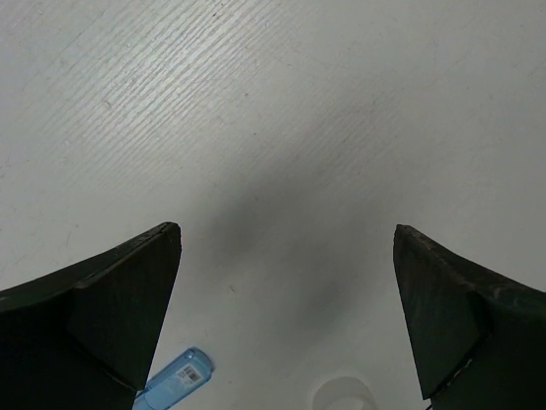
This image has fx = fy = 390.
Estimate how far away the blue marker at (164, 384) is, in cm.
29.5
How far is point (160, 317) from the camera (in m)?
0.130
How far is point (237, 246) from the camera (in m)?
0.280
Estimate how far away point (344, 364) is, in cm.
31.3
